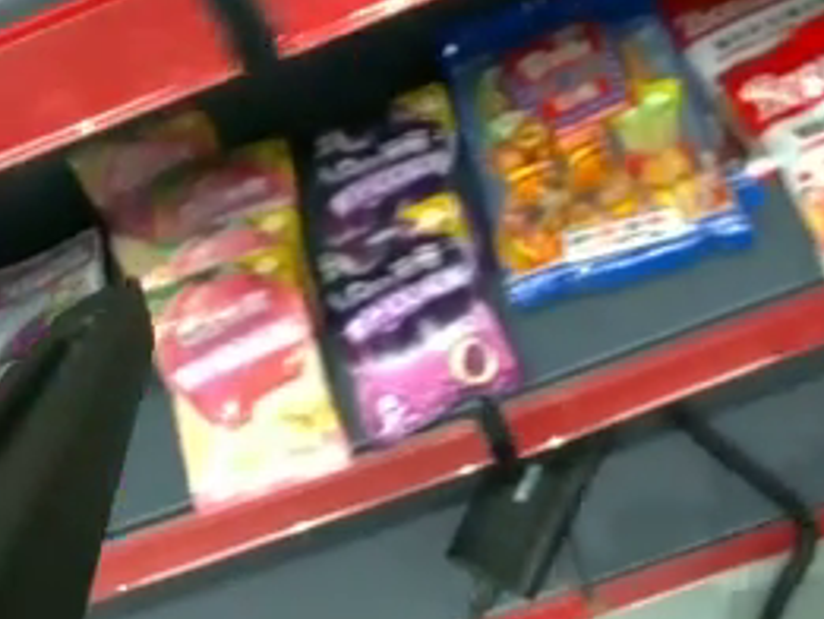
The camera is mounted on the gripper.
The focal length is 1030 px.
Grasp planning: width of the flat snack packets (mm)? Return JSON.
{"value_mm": 123}
